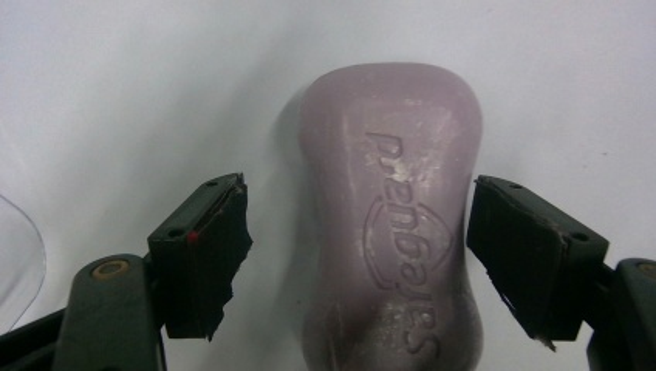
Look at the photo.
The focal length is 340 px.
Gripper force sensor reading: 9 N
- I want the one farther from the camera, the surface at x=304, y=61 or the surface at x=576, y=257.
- That's the surface at x=304, y=61.
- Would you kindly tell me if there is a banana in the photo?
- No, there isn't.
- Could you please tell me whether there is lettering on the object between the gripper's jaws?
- Yes, there is raised or stamped lettering on it.
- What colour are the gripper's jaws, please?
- Black.
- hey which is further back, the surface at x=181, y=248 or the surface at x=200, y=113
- The surface at x=200, y=113.
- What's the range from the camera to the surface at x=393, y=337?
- Approximately 8.2 centimeters.
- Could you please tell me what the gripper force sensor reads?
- The gripper force sensor reads 9 N.
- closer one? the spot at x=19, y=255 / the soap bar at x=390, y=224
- Should be the soap bar.
